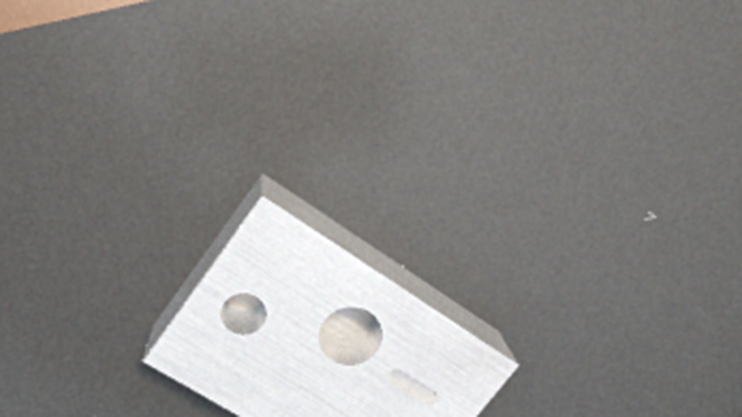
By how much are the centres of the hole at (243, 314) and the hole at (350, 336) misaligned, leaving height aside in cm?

3.5

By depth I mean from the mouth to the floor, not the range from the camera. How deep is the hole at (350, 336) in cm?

2.1

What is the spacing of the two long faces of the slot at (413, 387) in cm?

0.6

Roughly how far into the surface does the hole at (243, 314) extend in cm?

2.0

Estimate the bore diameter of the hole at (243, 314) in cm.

1.5

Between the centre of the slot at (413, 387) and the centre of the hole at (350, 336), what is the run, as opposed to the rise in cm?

2.9

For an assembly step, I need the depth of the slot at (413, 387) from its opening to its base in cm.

0.5

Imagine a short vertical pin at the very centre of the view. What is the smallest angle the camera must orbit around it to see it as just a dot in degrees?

18

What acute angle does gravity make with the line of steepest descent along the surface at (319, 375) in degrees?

90

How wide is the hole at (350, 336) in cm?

2.1

